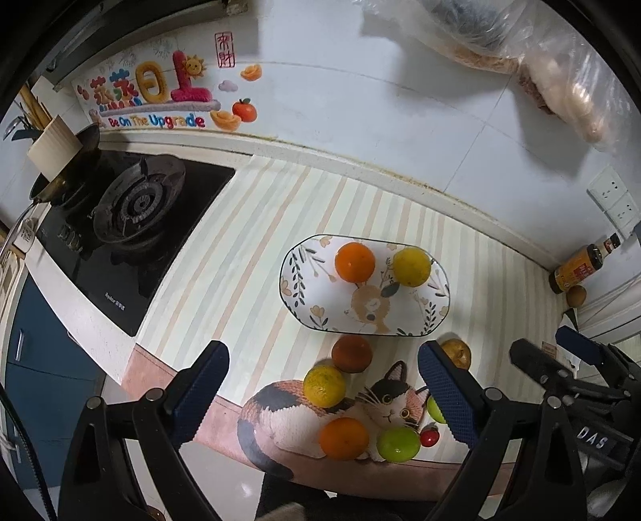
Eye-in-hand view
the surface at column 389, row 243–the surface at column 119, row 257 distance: 0.530 m
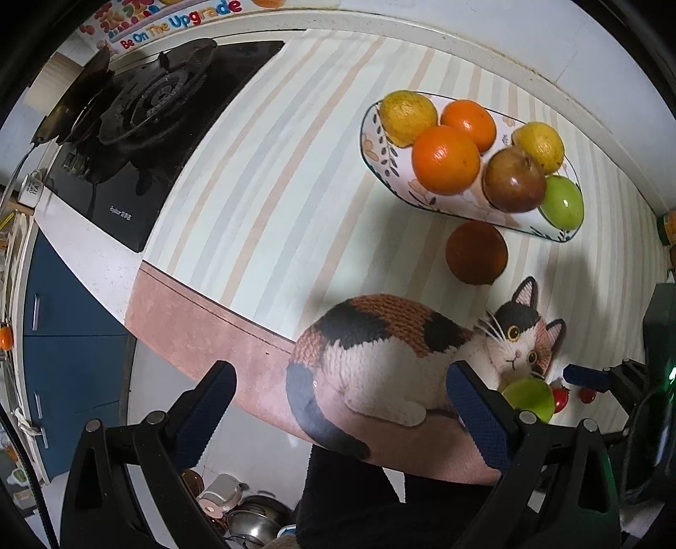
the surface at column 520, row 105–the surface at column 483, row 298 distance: 0.311 m
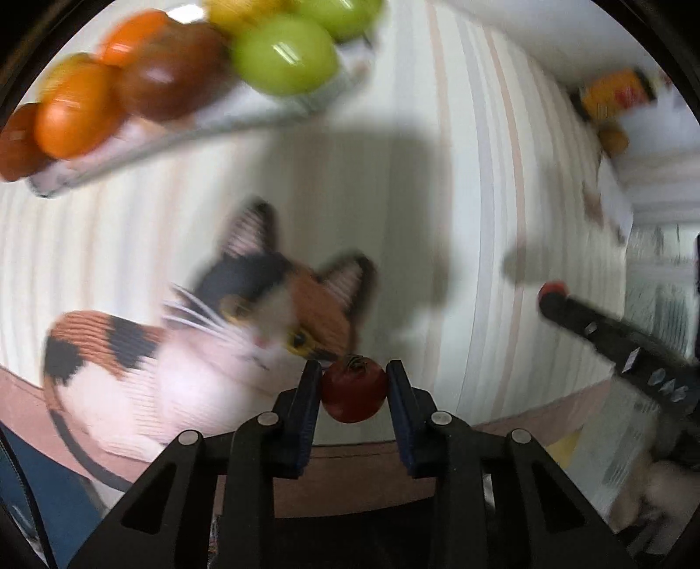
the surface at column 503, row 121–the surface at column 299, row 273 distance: 0.235 m
